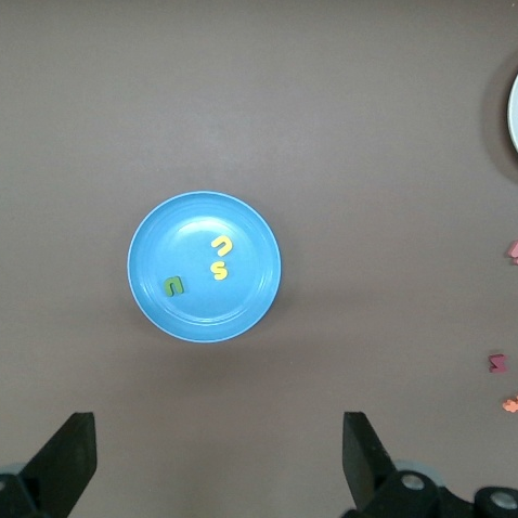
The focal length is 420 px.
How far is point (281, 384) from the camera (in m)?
0.590
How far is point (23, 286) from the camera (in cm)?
56.3
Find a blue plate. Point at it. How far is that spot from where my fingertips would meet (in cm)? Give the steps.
Where the fingertips would meet: at (220, 421), depth ≈ 16.4 cm
Blue plate: at (191, 231), depth ≈ 55.6 cm
Forward = object depth - fingertip depth = 55.6 - 16.4 = 39.2 cm
Right of the fingertips ≈ -6.4 cm
Down from the fingertips ≈ -10.4 cm
Distance = √(forward² + right² + down²) = √(39.2² + (-6.4)² + (-10.4)²) = 41.1 cm
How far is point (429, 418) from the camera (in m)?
0.603
